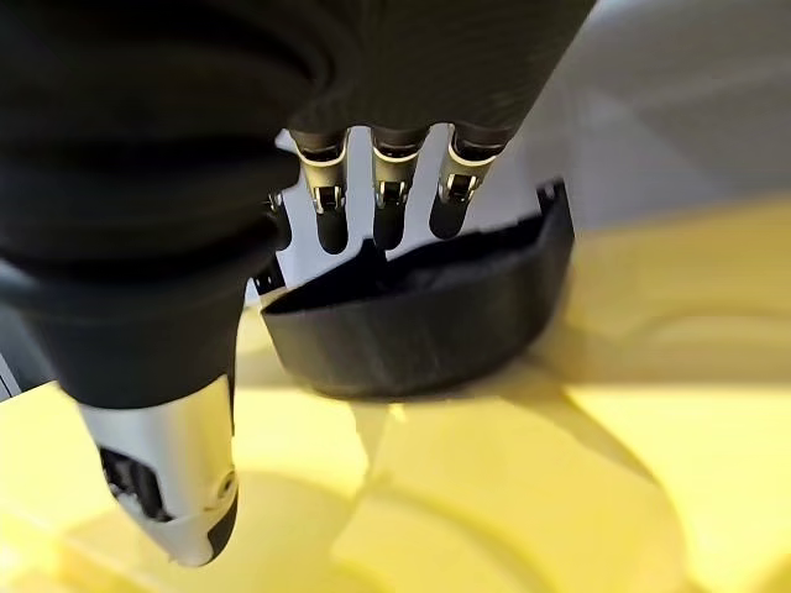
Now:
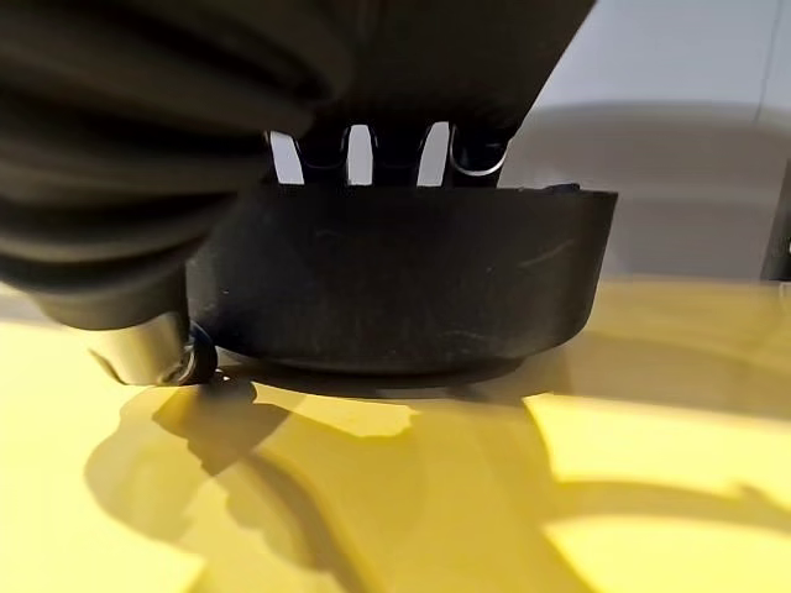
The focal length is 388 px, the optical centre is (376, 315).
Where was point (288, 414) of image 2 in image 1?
[390, 481]
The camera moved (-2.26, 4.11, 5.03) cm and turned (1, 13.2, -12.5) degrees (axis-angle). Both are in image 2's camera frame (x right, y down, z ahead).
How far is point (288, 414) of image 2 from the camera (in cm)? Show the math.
In image 1: (390, 481)
Lens distortion: small
With the camera's turn undone = (390, 481) rotated by (-1, -13.2, 12.5) degrees = (261, 483)
Parallax in y = 483 - 414 = 69 px
Pixels from centre = 483 - 315 = 168 px
Depth = (focal length * move down - pixels from centre * move ahead) / parallax = (388 * 4.11 - 168 * 5.03) / 69 = (1594.68 - 845.04) / 69 = 749.64 / 69 = 10.9 cm
